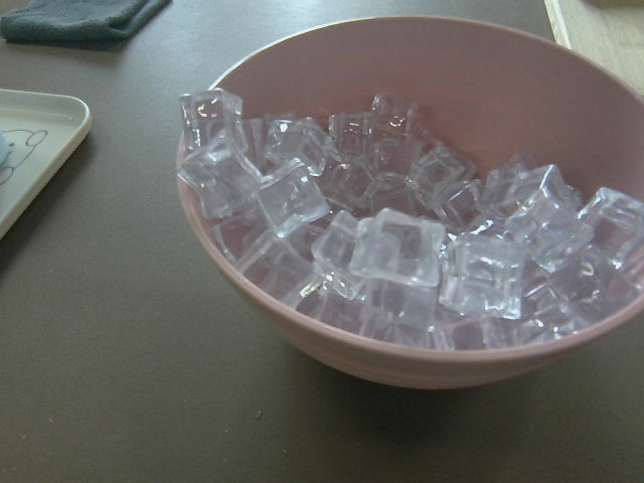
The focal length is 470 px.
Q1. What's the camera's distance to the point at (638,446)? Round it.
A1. 20 cm

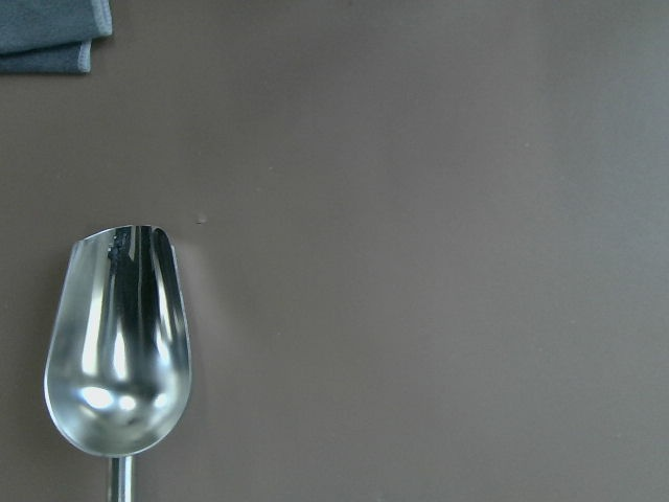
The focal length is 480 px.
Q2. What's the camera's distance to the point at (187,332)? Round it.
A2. 33 cm

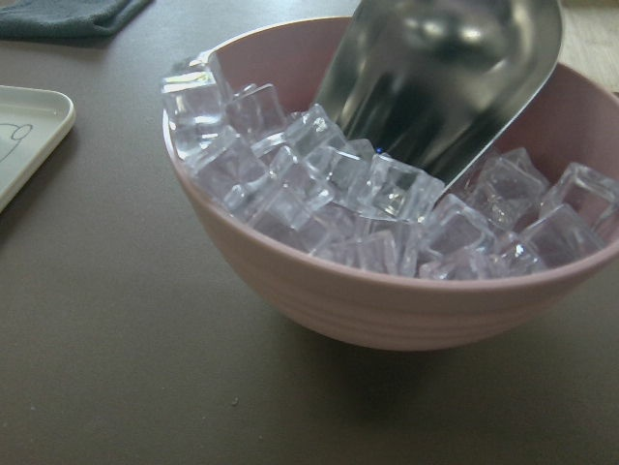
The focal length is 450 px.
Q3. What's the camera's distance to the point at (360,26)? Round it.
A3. 24 cm

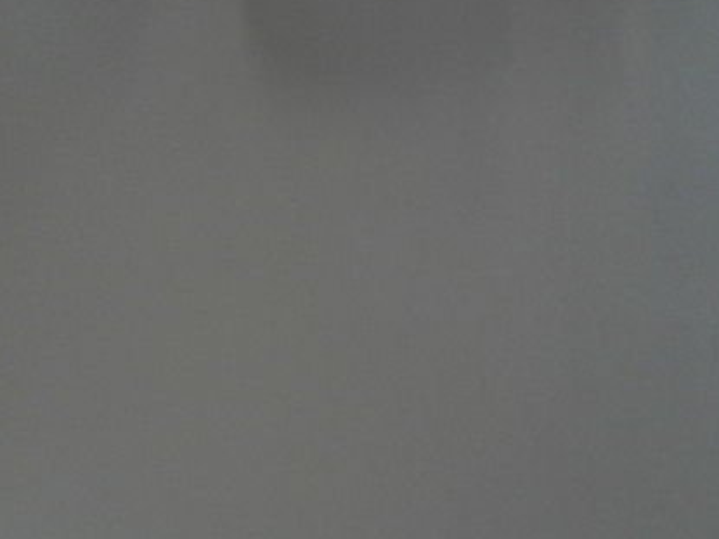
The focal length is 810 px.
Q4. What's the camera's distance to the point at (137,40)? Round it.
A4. 37 cm

